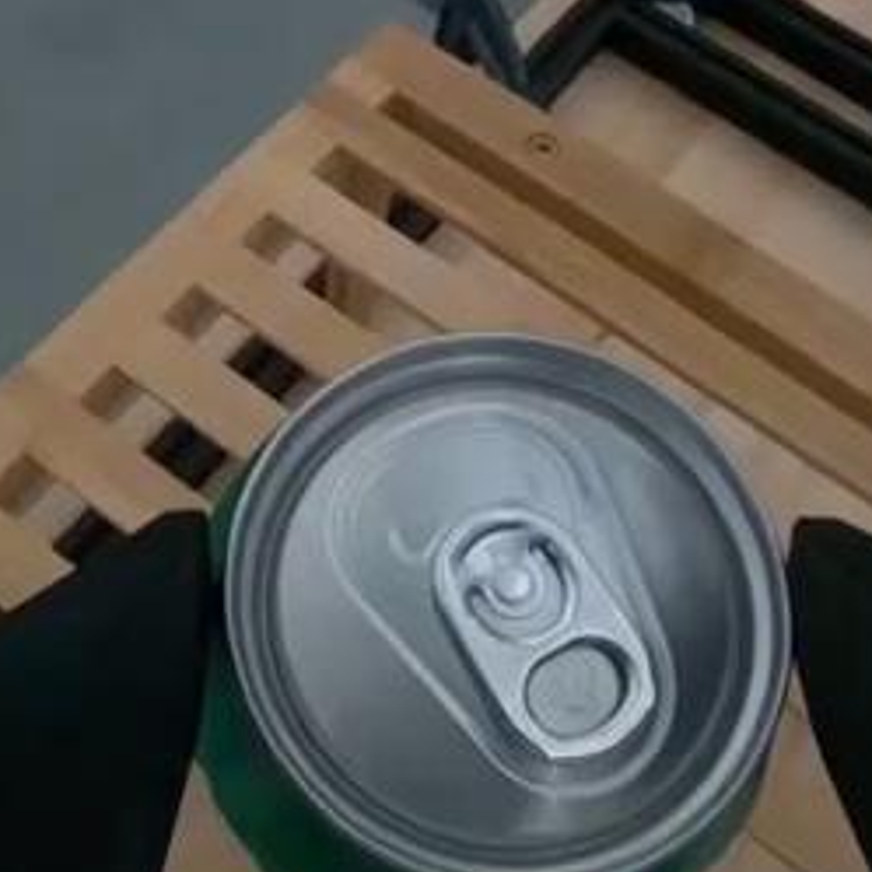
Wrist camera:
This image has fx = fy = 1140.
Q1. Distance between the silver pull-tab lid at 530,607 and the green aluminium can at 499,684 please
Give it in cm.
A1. 0.8 centimetres

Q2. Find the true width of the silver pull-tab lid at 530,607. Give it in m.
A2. 0.015 metres

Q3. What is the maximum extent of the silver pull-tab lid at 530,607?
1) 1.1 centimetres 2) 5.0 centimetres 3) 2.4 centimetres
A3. 3)

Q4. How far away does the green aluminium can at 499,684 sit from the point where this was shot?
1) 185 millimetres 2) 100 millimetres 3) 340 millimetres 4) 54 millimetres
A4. 2)

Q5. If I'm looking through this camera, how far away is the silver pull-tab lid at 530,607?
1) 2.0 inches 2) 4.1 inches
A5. 2)

